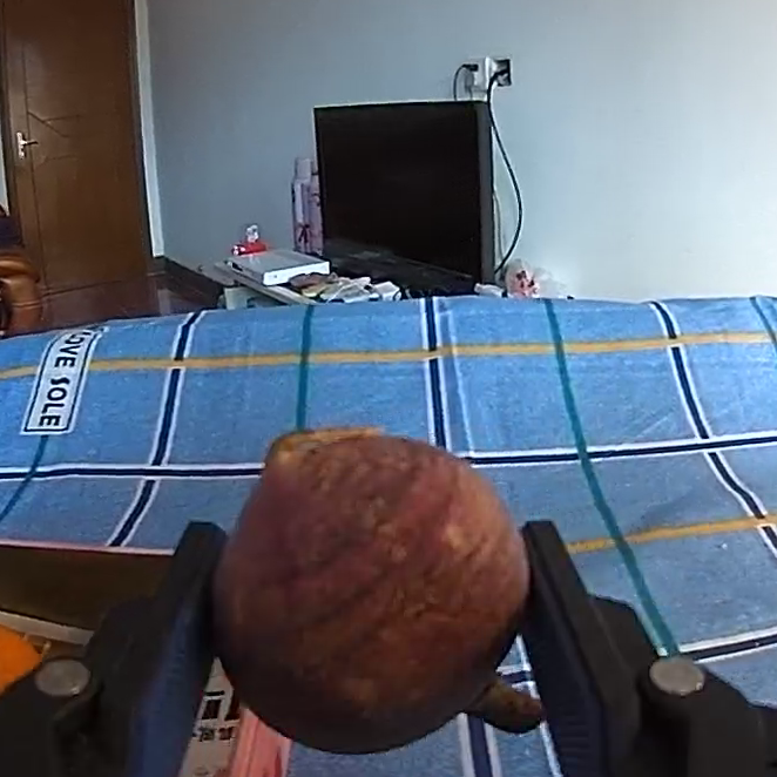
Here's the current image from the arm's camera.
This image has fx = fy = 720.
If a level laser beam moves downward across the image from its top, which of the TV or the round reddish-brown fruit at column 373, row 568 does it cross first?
the TV

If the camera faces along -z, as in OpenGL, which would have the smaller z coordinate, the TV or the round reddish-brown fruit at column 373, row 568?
the TV

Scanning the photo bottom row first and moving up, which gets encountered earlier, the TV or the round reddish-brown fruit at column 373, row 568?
the round reddish-brown fruit

